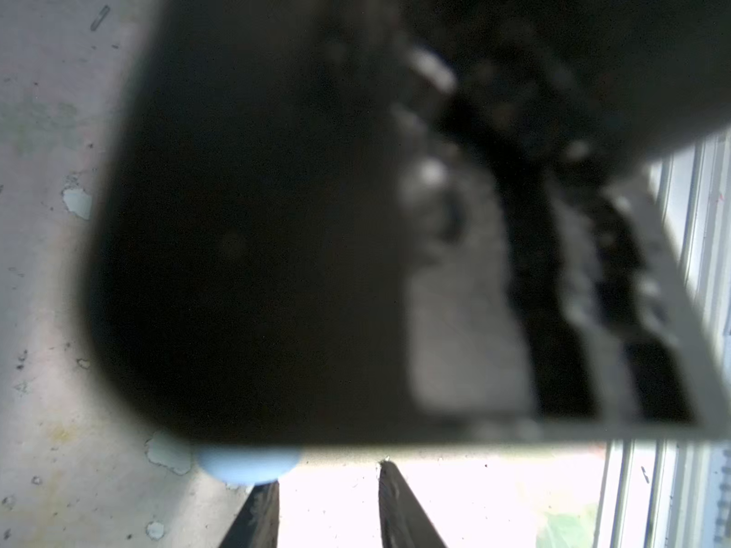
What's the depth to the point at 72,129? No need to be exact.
Roughly 11 cm.
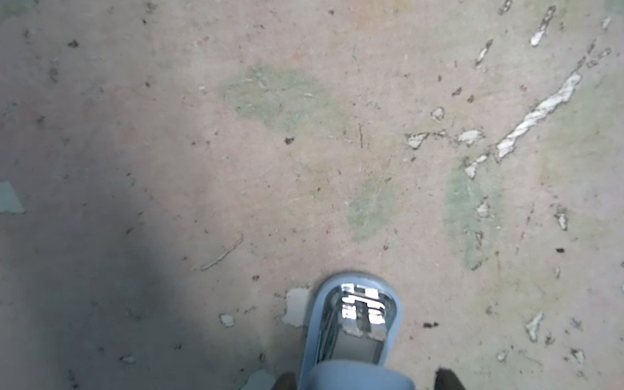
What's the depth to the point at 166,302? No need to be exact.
Roughly 13 cm.
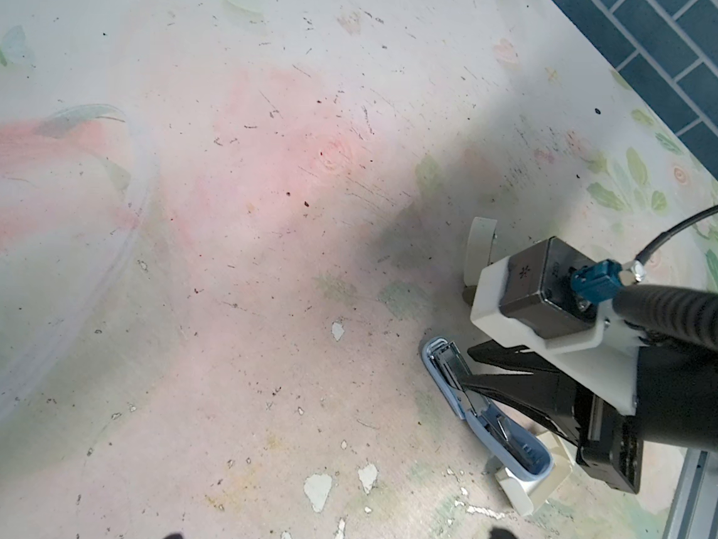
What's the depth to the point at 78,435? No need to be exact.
Roughly 22 cm.
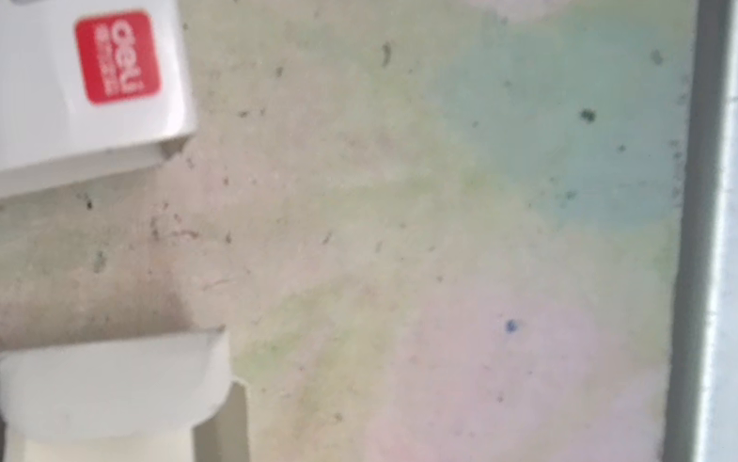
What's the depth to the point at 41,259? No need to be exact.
Roughly 8 cm.
